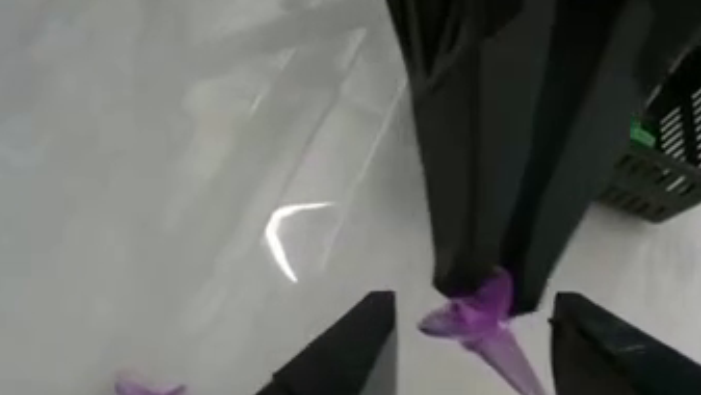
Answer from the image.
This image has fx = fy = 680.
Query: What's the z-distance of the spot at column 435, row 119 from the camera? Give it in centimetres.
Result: 10.9
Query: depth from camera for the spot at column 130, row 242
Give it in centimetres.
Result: 25.7
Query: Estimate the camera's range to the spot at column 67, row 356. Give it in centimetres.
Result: 22.6
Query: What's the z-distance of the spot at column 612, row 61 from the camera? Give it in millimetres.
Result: 101
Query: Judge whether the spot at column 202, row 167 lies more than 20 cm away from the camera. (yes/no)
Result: yes
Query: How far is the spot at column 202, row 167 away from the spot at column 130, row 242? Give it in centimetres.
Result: 4.6
